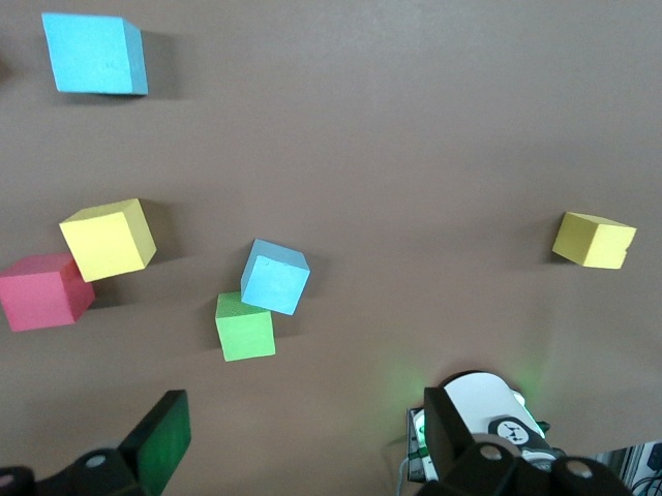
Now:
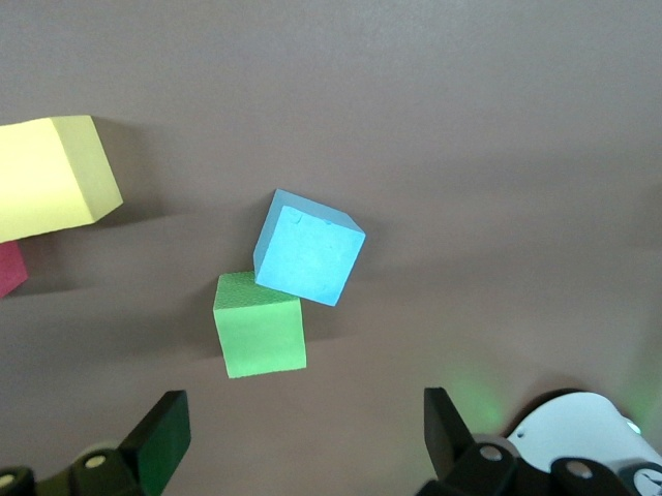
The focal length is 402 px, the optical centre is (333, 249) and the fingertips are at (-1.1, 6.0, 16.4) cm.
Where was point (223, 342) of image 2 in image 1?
[222, 338]
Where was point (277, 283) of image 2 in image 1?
[255, 301]
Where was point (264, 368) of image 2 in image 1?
[248, 354]
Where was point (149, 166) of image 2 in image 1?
[173, 227]
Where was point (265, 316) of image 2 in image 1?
[247, 322]
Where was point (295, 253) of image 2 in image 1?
[266, 283]
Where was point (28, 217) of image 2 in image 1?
[107, 267]
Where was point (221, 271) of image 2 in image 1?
[220, 291]
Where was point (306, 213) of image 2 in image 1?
[272, 259]
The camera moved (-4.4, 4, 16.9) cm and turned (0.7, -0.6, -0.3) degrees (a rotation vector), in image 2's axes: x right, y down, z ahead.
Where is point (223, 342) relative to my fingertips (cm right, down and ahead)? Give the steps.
Match in image 1: (222, 338)
Lens distortion: small
Corrected for the turn = (222, 338) rotated by (-0.7, 0.6, 0.3) degrees = (226, 342)
Shift in x = 226 − 223 = 3 px, too small to triangulate
Depth by eye ≈ 28.0 cm
Right of the camera = (x − centre x) × depth / focal length = (223 − 333) × 28.0 / 402 = -7.7 cm
Down from the camera = (y − centre y) × depth / focal length = (342 − 249) × 28.0 / 402 = 6.5 cm
Offset = (right, down, depth) − fingertips = (-7.7, 6.5, 28.0) − (-1.1, 6.0, 16.4) = (-6.6, 0.5, 11.6) cm
Between the fingers? no
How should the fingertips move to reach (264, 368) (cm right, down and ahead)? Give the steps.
Match in image 1: (248, 354)
Lens distortion: small, but the parallax is too slight for a reliable depth
Depth by eye ≈ 29.5 cm
Right of the camera = (x − centre x) × depth / focal length = (264 − 333) × 29.5 / 402 = -5.1 cm
Down from the camera = (y − centre y) × depth / focal length = (368 − 249) × 29.5 / 402 = 8.7 cm
Offset = (right, down, depth) − fingertips = (-5.1, 8.7, 29.5) − (-1.1, 6.0, 16.4) = (-4.0, 2.7, 13.1) cm
Between the fingers? no
